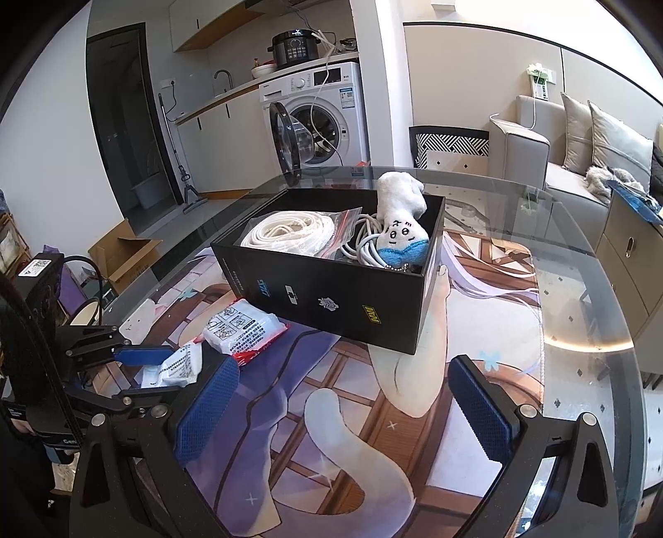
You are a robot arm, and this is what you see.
distance from camera to pixel (313, 123) - 3.8 feet.
Euclidean pixel (465, 120)–pixel (195, 374) - 5.9 feet.
pixel (195, 374) distance from viewpoint - 0.5 feet.
